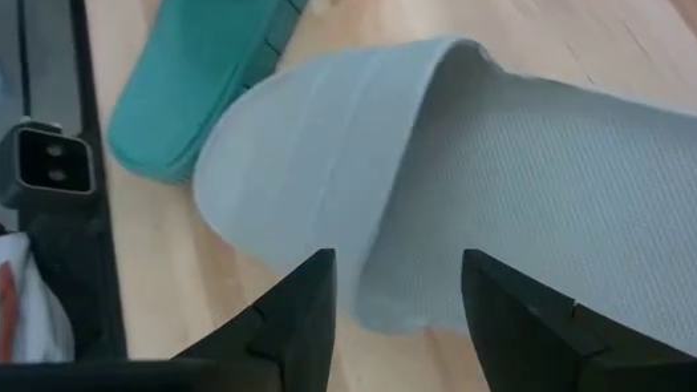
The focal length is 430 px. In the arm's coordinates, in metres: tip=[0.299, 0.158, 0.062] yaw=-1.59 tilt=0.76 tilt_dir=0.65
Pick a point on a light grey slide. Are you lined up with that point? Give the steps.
Light grey slide: at (643, 234)
Spot straight below the gripper: (487, 273)
Gap right in the picture ≈ 0.054 m
Gap up in the picture ≈ 0.012 m
Picture right, in the arm's axes = (cos(yaw), sin(yaw)) = (cos(-1.59), sin(-1.59)) = (-0.019, -1.000)
Picture up, in the arm's axes = (-sin(yaw), cos(yaw)) = (1.000, -0.019)
Move = gap right × picture right + gap up × picture up = 0.054 × (-0.019, -1.000) + 0.012 × (1.000, -0.019) = (0.011, -0.054) m
Goal = tip + move = (0.299, 0.158) + (0.011, -0.054) = (0.310, 0.104) m
Distance to move = √(0.011² + (-0.054)²) = 0.055 m
Lined up (within 0.02 m)? 0.055 ≥ 0.02, so no
